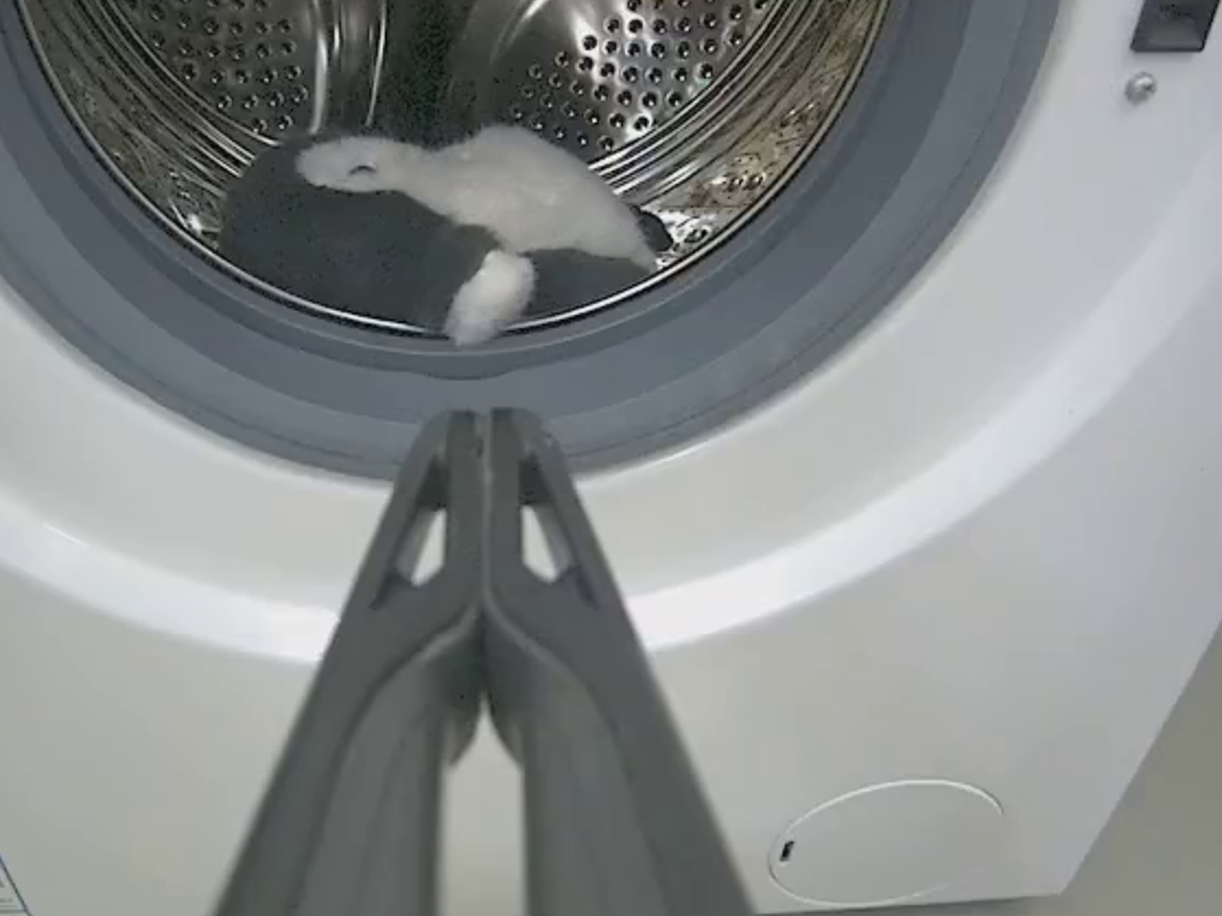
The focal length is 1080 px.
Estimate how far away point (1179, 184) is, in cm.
34.1
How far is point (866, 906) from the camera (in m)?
0.560
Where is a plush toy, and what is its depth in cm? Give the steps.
Position in the image: (462, 239)
Opposite edges: (222, 251), (658, 224)
Size in pixels = sqrt((658 - 222)^2 + (251 - 224)^2) = 437 px
Actual size ≈ 18.8 cm
Distance = focal length * actual size / size in pixels = 1080 * 18.8 / 437 = 46.5 cm
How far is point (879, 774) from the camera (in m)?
0.484
